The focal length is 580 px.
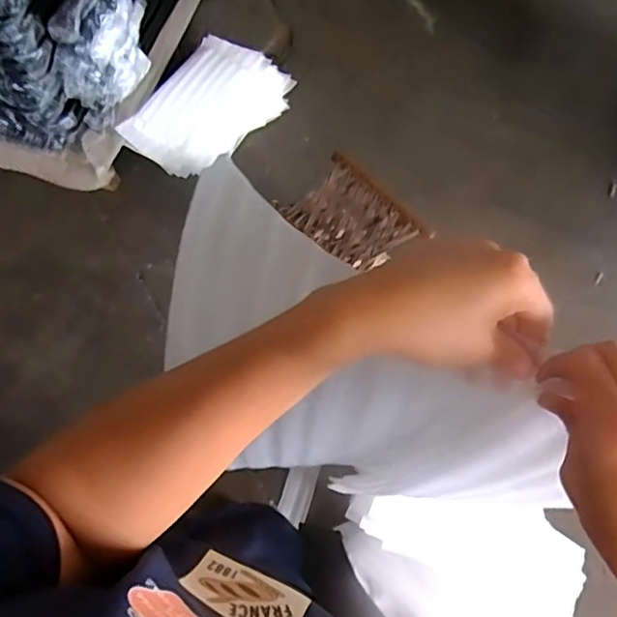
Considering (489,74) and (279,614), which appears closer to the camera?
(279,614)

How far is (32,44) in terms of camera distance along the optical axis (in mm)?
1144

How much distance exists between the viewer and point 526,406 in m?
0.32

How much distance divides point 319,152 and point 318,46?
0.35 meters

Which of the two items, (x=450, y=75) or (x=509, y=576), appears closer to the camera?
(x=509, y=576)

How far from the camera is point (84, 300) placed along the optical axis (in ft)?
5.10

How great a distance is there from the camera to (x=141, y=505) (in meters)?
0.28

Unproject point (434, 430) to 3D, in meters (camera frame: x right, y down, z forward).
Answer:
(0.084, 0.081, 0.384)

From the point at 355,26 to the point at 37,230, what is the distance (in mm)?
1090

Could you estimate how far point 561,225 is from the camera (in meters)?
1.46

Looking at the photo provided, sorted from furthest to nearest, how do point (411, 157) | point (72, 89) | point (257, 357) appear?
1. point (411, 157)
2. point (72, 89)
3. point (257, 357)

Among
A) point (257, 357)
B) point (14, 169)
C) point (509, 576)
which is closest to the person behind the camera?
point (257, 357)

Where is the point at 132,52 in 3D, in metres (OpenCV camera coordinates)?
(-0.428, -0.623, 1.407)

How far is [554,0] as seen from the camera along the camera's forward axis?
171.3 cm

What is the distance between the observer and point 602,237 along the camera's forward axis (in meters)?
1.46

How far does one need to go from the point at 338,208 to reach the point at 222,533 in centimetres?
90.2

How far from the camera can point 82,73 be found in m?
1.23

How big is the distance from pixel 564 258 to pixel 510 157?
1.155 feet

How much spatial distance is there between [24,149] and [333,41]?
920 millimetres

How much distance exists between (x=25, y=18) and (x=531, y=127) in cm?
132.9

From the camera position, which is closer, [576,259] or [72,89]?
[72,89]

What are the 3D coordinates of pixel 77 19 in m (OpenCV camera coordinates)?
(-0.469, -0.587, 1.174)

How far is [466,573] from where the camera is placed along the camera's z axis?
1153 mm
